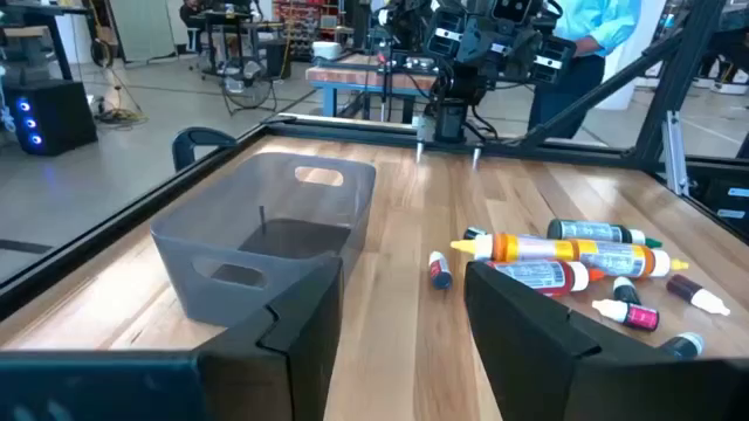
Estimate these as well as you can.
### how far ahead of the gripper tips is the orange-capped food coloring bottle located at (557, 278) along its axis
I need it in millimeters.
Approximately 208 mm.

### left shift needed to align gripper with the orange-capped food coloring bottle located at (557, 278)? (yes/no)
no

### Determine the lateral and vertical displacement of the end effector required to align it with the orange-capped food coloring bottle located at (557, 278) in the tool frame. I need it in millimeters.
Right: 155 mm / down: 119 mm.

